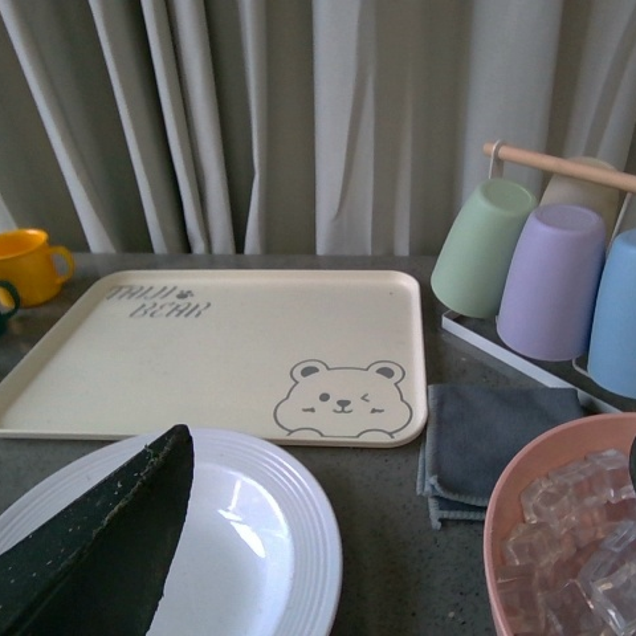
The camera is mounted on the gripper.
(1) Which one, up or down in the camera frame, makes the tool point straight at the plate near 257,522? Use a full sentence.
Solution: In my own camera frame, to point at the plate near 257,522 I have to go down.
(2) left or right of the jaws: the plate near 257,522
Use a full sentence.
Solution: In this image, the plate near 257,522 sits on the gripper's left.
(3) Please report the left/right offset of the pink ice bowl near 504,522 from the gripper. No need to be exact. Use a full sentence.
Solution: Measured sideways from the fingers, the position of the pink ice bowl near 504,522 is 0.06 metres to the right.
